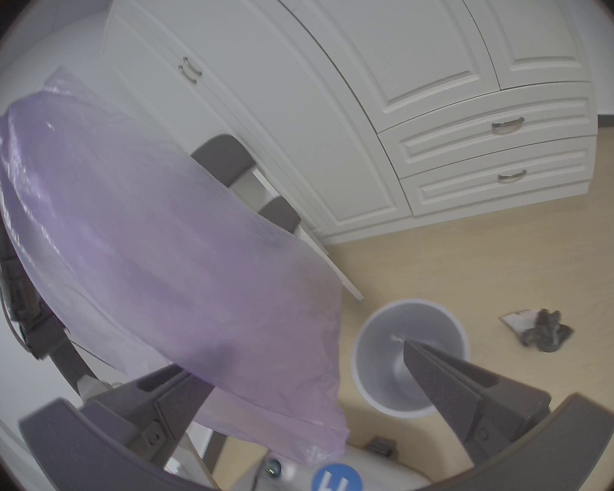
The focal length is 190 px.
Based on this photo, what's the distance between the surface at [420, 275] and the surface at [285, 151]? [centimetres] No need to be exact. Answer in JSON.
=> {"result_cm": 69}
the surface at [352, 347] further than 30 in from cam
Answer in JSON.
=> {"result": false}
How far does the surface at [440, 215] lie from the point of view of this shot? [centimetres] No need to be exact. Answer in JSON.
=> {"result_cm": 65}
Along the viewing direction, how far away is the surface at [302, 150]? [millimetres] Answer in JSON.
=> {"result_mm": 659}
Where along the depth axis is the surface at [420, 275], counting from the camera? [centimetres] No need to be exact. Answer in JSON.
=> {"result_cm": 61}
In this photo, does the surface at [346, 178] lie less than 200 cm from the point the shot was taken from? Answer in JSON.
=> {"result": true}
